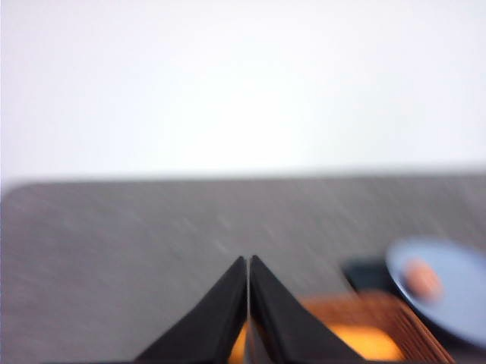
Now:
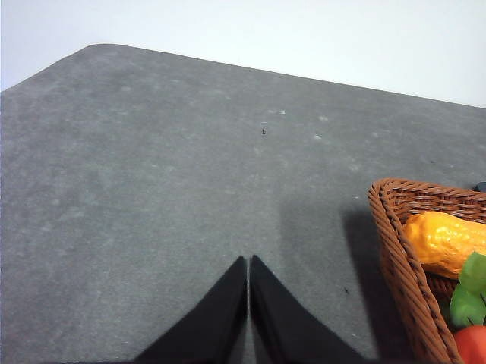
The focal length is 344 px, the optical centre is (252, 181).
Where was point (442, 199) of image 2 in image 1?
hidden
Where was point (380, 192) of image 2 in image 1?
hidden
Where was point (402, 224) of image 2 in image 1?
hidden
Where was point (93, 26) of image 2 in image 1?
out of view
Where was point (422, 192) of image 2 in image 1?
hidden
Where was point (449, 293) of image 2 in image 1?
out of view
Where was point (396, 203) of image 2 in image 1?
hidden
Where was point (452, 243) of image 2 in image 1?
hidden
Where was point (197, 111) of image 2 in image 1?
[102, 239]
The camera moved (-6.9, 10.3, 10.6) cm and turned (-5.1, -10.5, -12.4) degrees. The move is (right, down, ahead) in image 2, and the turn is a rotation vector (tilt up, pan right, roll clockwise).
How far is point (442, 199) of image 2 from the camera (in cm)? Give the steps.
In image 1: hidden, so can't triangulate
Depth ≈ 30.3 cm
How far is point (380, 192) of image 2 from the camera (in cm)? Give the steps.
In image 1: hidden, so can't triangulate
Depth ≈ 27.8 cm
